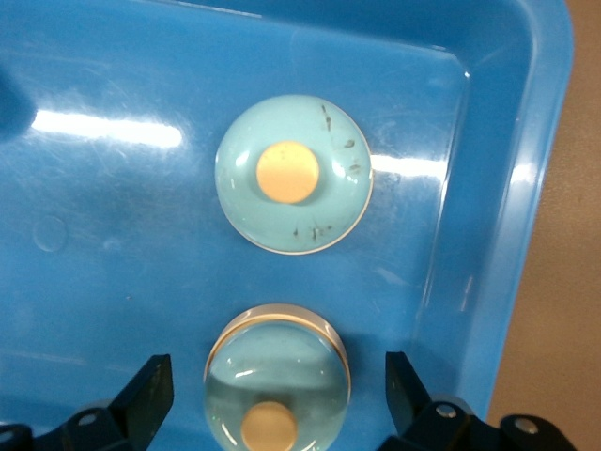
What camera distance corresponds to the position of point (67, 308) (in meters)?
0.169

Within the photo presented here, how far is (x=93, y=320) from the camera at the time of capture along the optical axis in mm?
169

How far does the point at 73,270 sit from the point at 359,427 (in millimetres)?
152

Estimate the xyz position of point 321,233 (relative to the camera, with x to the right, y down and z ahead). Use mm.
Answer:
(7, 2, 128)

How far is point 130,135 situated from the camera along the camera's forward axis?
15.9 centimetres

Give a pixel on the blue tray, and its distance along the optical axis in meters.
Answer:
[526,188], 0.128 meters

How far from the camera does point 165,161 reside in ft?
0.524

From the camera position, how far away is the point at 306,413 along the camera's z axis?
13.4cm

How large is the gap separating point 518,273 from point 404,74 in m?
0.091

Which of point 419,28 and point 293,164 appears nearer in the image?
point 293,164

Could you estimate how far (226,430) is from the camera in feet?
0.439

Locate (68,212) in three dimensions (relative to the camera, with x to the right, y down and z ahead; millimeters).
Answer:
(-106, -6, 164)

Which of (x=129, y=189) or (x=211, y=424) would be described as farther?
(x=129, y=189)

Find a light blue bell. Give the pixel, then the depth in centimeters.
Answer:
(293, 175), 11.5 centimeters

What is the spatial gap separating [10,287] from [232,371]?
11.7 cm

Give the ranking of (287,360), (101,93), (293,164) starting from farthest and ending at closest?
(101,93)
(287,360)
(293,164)

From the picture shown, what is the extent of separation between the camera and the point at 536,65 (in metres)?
0.124

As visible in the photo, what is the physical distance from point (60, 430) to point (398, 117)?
0.159 m

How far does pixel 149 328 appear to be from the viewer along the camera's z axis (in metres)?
0.168
